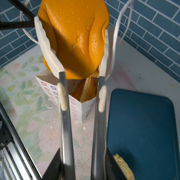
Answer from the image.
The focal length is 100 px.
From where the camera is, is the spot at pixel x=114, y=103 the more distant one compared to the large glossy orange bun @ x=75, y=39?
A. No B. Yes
B
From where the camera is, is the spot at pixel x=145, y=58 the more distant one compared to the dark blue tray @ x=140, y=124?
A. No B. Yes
B
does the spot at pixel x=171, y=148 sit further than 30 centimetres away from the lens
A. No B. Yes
B
